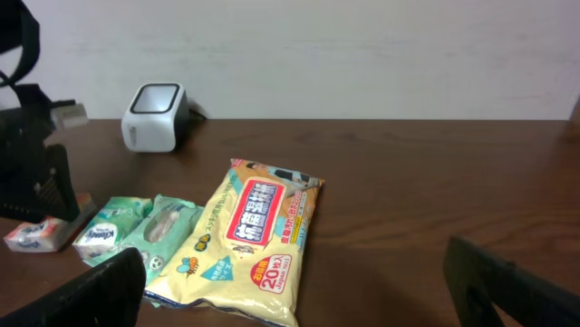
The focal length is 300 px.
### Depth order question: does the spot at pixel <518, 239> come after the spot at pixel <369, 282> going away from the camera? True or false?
True.

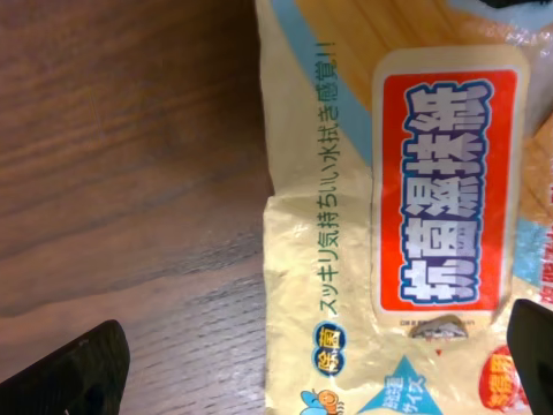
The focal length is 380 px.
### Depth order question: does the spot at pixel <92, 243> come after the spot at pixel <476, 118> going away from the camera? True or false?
True.

